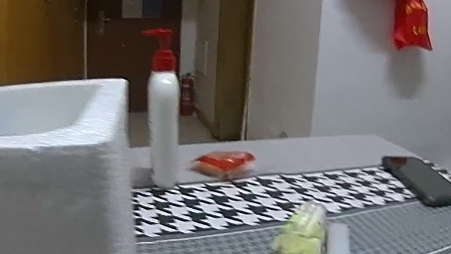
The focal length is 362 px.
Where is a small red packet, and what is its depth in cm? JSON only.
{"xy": [225, 162], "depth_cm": 50.5}
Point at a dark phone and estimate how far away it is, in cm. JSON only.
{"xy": [425, 181], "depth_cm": 50.0}
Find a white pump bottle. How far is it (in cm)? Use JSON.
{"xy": [163, 124], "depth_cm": 43.3}
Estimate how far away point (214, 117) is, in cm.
309.5
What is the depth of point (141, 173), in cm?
50.2
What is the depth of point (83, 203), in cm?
12.8
